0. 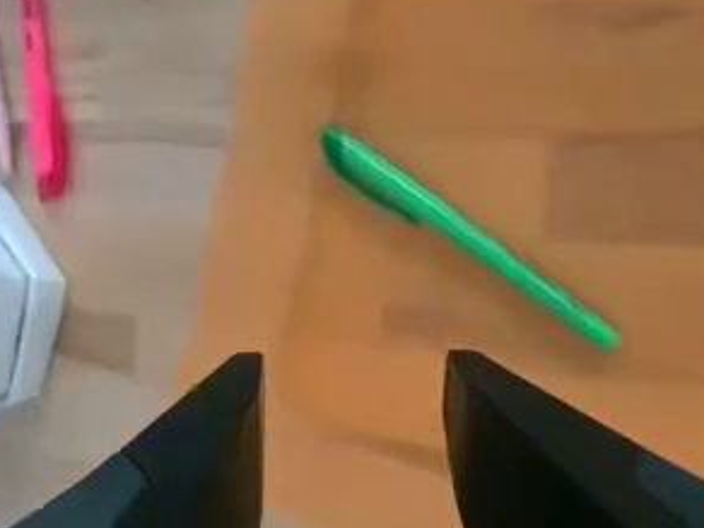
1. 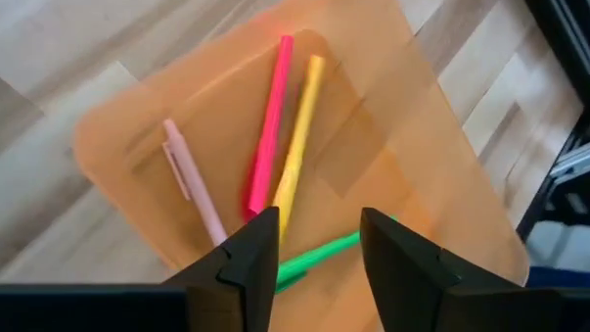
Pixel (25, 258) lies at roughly 17 centimetres from the camera.
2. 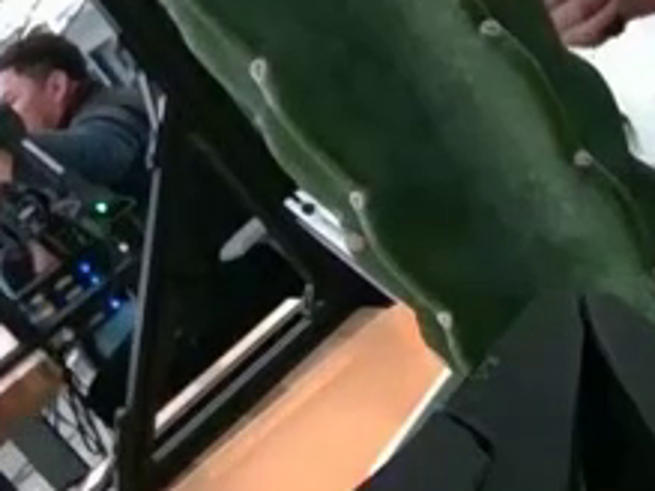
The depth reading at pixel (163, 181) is 82 centimetres.
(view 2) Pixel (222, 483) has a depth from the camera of 73 centimetres.
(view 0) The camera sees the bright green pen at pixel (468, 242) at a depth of 31 centimetres.
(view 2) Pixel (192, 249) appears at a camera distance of 86 centimetres.
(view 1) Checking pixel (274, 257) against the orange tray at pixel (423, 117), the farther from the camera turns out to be the orange tray at pixel (423, 117).
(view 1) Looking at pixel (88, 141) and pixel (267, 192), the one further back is pixel (267, 192).
